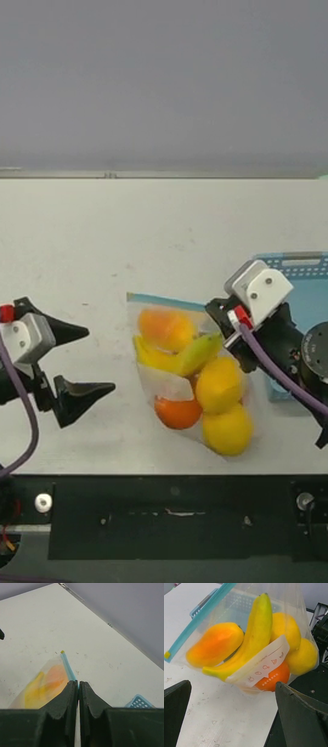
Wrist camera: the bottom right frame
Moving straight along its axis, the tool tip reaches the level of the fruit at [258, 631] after 110 mm.
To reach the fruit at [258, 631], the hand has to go right.
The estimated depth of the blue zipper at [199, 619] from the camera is 225 mm.
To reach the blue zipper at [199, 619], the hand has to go left.
